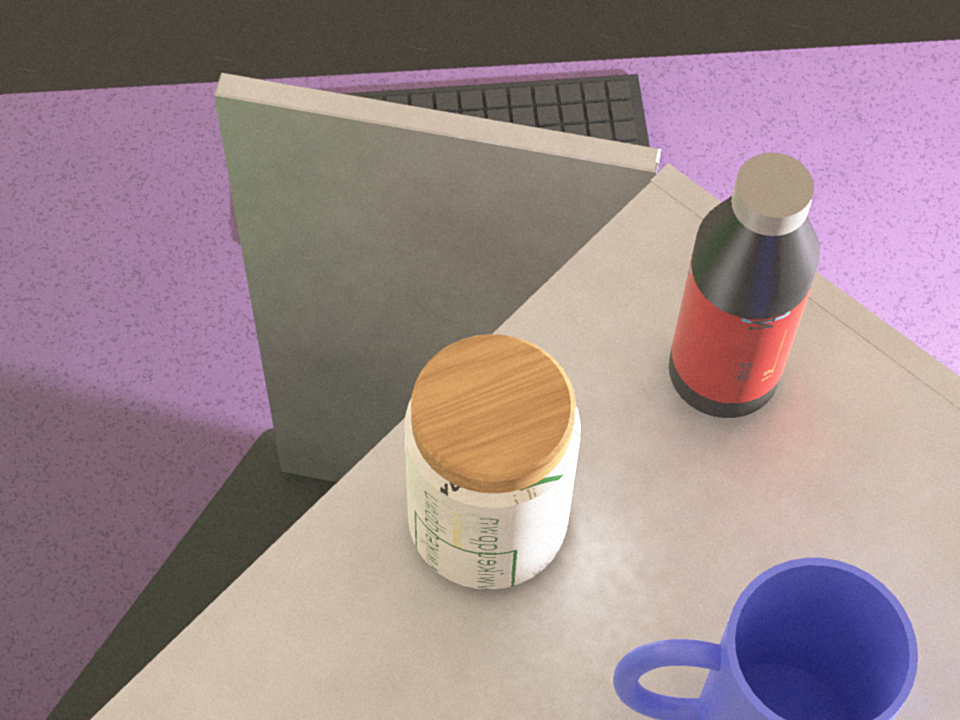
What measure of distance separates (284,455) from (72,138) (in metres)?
0.335

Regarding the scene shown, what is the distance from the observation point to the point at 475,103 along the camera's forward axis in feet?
4.738

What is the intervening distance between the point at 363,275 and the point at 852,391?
31.2cm

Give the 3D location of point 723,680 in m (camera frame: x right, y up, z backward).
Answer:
(0.089, -0.117, -0.689)

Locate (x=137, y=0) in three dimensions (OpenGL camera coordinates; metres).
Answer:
(-0.434, 0.455, -2.390)

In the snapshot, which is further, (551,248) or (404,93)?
(404,93)

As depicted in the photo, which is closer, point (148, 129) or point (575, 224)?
point (575, 224)

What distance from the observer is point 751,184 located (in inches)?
28.53

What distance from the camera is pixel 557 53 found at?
2.361 metres

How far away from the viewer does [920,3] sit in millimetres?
2409

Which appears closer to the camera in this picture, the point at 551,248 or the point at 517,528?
the point at 517,528

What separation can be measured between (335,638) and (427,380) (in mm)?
134

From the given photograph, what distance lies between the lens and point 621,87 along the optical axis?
1454 millimetres

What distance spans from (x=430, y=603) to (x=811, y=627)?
16.2 cm

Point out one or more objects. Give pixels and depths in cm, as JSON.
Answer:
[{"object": "jar", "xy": [490, 460], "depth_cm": 71.0}]

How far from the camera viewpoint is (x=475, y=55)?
2.357m

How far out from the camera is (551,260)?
997 millimetres

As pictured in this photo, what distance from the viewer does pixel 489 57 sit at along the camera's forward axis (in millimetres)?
2356
